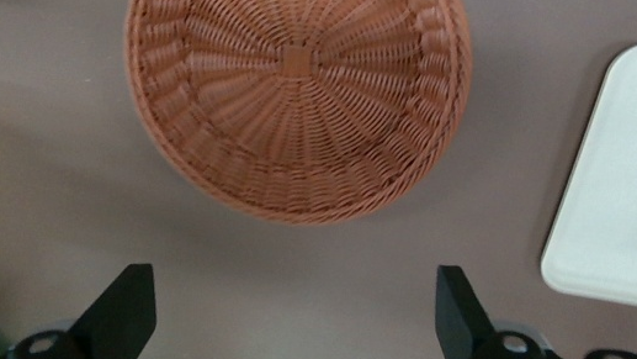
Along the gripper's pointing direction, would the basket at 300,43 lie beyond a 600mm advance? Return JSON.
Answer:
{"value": false}
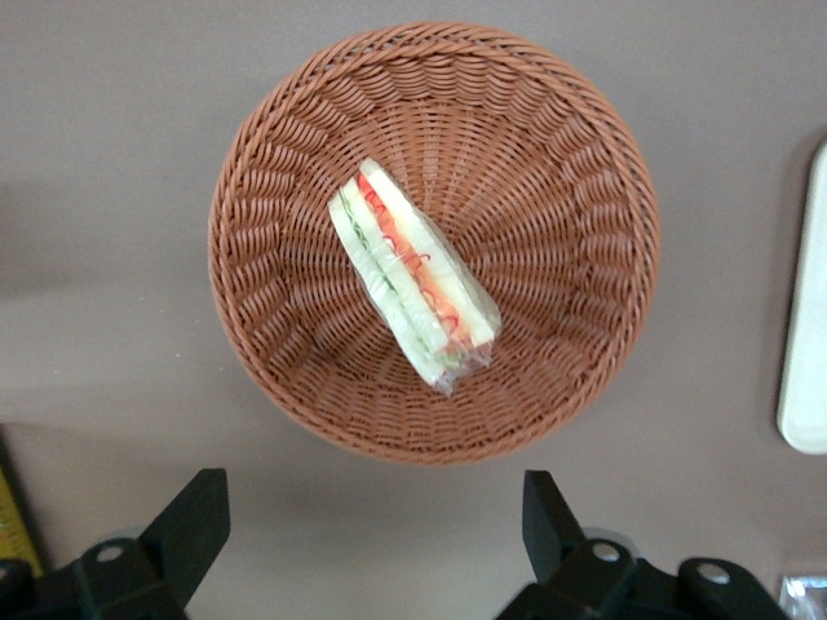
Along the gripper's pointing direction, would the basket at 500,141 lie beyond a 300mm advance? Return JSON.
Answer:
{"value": false}
